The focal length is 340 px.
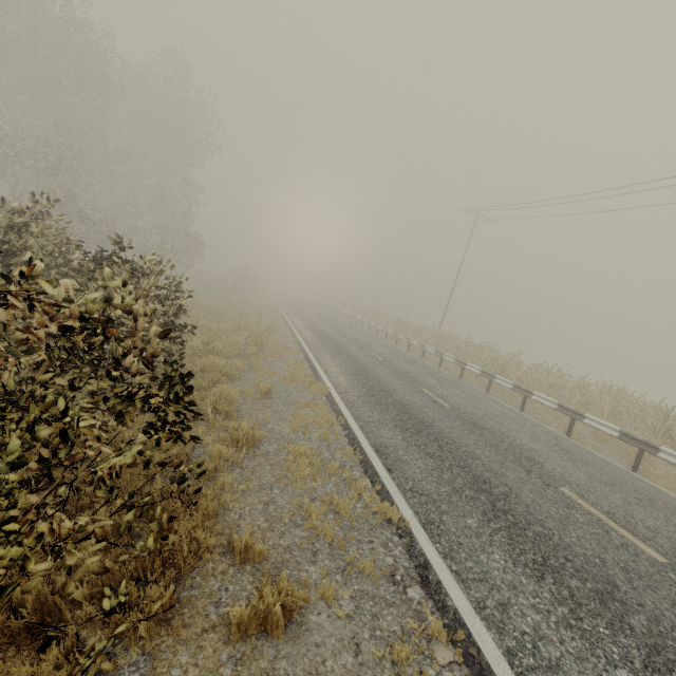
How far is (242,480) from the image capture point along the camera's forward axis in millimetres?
5129

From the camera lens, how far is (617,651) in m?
3.33

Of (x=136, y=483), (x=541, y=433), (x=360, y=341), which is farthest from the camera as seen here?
(x=360, y=341)

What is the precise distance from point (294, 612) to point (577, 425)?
13786 mm

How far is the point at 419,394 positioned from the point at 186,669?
31.1ft

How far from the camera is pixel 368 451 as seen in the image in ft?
21.7

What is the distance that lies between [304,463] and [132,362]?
4173 millimetres

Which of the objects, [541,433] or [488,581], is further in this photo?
[541,433]

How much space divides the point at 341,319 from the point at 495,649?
31.1m

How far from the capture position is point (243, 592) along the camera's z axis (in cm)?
336

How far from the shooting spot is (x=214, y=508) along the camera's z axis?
4.07m

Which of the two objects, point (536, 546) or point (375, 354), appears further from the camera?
point (375, 354)

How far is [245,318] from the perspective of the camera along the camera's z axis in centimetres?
1933

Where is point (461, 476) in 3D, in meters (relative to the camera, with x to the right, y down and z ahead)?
(2.26, 2.55, 6.21)

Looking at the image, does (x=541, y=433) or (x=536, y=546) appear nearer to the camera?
(x=536, y=546)

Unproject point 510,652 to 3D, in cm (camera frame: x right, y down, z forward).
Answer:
(161, 293, 315)

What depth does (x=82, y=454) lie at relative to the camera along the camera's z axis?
2273mm

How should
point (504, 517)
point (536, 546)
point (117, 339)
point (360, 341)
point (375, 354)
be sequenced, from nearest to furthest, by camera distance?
point (117, 339), point (536, 546), point (504, 517), point (375, 354), point (360, 341)

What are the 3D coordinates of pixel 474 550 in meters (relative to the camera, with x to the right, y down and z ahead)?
(1.77, 2.76, 4.38)

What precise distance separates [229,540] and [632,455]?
11743mm

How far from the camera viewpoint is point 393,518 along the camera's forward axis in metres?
4.78

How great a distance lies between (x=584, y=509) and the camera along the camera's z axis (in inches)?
232
